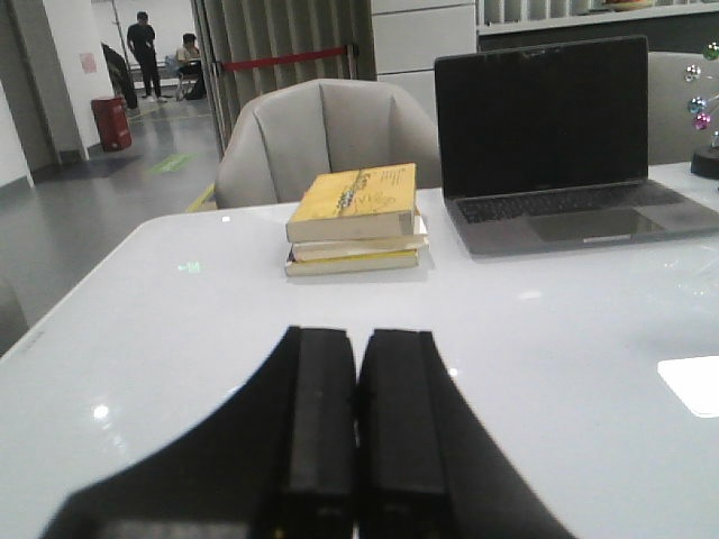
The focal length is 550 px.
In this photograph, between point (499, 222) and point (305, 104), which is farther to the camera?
point (305, 104)

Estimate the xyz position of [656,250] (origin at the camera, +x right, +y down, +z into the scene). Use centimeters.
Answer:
(32.0, 0.7, 60.0)

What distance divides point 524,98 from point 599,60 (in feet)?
0.375

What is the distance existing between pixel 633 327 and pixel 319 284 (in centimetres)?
31.2

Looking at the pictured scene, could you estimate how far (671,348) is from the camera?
435 millimetres

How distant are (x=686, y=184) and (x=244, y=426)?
2.864 feet

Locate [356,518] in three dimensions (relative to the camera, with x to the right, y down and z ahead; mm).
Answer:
(0, 36, 72)

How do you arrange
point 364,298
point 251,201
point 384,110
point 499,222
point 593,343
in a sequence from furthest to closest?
1. point 384,110
2. point 251,201
3. point 499,222
4. point 364,298
5. point 593,343

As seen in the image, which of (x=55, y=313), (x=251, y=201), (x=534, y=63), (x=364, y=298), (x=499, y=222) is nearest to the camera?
(x=364, y=298)

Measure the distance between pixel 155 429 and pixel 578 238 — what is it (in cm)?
48.1

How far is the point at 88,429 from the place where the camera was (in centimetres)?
41.7

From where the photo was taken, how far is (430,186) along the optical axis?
111.0cm

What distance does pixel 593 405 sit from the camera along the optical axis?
384mm

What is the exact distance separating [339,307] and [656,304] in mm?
293

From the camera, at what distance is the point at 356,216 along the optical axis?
24.34 inches

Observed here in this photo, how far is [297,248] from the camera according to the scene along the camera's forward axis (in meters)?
0.634

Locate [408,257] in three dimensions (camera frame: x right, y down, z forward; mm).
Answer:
(54, 15, 625)

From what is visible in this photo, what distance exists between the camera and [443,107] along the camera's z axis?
2.614ft

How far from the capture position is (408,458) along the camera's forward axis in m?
0.077

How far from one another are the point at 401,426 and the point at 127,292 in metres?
0.628

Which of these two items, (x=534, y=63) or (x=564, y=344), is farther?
(x=534, y=63)

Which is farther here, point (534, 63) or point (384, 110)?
point (384, 110)

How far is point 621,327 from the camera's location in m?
0.471
